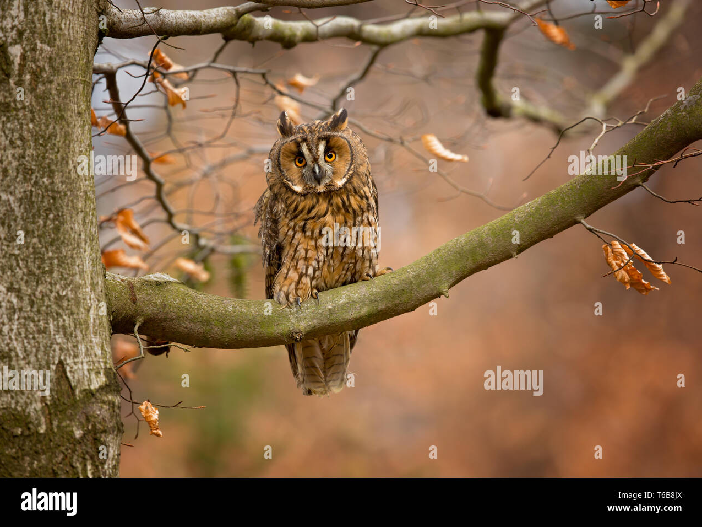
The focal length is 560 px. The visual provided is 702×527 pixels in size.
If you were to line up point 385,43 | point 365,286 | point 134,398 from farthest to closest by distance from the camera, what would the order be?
point 134,398, point 385,43, point 365,286

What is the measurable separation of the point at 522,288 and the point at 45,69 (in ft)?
24.4

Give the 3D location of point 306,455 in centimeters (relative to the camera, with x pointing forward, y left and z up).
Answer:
(735, 58, -251)

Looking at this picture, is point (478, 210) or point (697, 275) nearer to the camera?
point (697, 275)

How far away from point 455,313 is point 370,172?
551 centimetres

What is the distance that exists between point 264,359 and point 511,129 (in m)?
4.01

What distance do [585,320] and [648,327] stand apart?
82cm

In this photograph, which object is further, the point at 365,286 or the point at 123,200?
the point at 123,200

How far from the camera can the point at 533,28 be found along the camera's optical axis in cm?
582

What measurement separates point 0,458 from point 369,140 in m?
6.59

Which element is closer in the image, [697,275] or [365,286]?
[365,286]

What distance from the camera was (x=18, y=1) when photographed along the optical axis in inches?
64.5

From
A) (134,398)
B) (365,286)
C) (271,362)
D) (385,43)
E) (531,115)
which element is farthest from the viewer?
(271,362)

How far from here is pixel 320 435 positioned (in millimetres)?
7543

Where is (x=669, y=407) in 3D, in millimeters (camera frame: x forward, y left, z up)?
(6873, -3911, -1760)

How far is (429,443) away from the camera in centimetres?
784

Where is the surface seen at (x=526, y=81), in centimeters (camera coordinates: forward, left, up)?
(555, -174, 180)

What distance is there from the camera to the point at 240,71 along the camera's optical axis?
2.61 m

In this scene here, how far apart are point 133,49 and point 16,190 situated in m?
2.16

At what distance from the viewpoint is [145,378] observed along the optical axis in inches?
250

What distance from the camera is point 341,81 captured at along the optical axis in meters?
4.41

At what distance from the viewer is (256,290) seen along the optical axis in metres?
7.72

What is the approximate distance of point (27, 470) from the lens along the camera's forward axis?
1.54 metres
